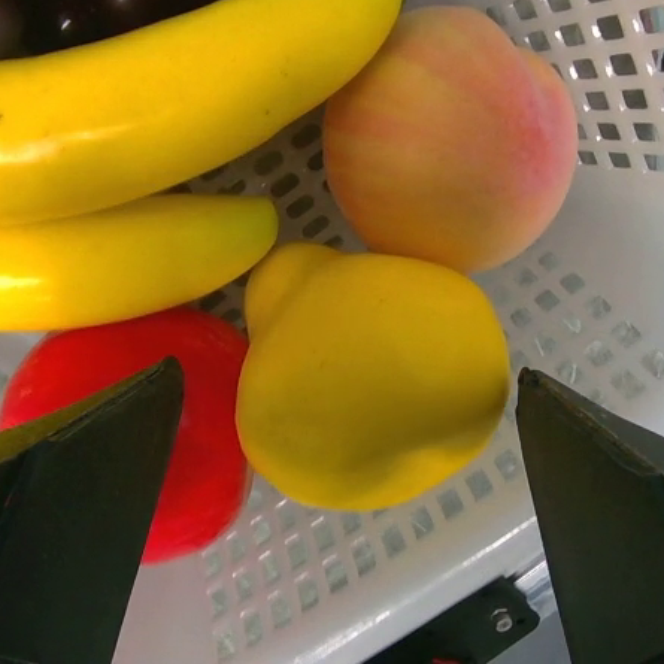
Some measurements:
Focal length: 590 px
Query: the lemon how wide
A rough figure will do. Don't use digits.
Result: Seven centimetres.
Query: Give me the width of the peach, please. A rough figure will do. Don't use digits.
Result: Seven centimetres.
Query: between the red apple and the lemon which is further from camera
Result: The red apple.
